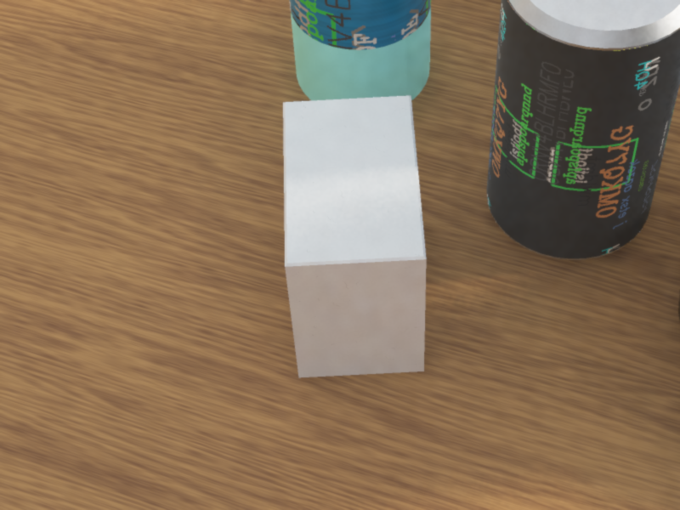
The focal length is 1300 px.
(1) How far is it from the box near (354, 236) over to pixel (57, 60)? A rough figure will do.
Solution: That's roughly 224 millimetres.
(2) is pixel (36, 87) behind the box near (354, 236) depth-wise
Solution: Yes.
(3) Check: pixel (57, 60) nearer than 960 millimetres to camera?
Solution: Yes.
(4) From the viewpoint of this shot, is pixel (607, 227) under 950 millimetres away?
Solution: Yes.
(5) How much distance separates the camera from pixel (331, 435)? A rough figure will do.
Solution: About 472 millimetres from the camera.
